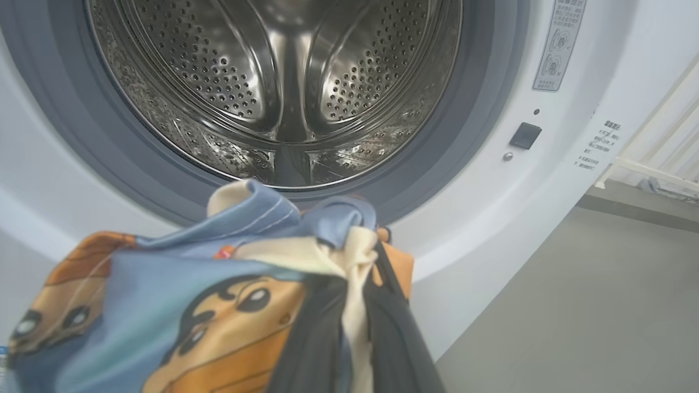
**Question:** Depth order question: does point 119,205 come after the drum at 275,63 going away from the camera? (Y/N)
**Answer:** N

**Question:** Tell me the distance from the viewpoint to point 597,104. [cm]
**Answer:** ~24.9 centimeters

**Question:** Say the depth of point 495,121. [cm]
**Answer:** ~27.0 centimeters

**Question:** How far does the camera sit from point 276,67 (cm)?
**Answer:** ~55.2 centimeters

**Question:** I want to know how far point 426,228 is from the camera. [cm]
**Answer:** ~32.1 centimeters

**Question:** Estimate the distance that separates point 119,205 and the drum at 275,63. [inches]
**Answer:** ~14.7 inches

